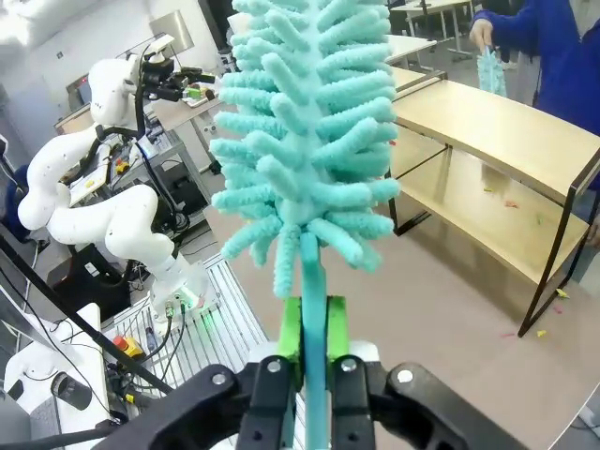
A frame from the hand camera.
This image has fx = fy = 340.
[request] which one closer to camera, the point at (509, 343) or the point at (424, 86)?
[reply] point at (509, 343)
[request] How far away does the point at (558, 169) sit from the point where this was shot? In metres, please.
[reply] 0.354
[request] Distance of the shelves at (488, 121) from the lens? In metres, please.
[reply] 0.475
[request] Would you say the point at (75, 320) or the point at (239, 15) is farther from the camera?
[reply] point at (239, 15)
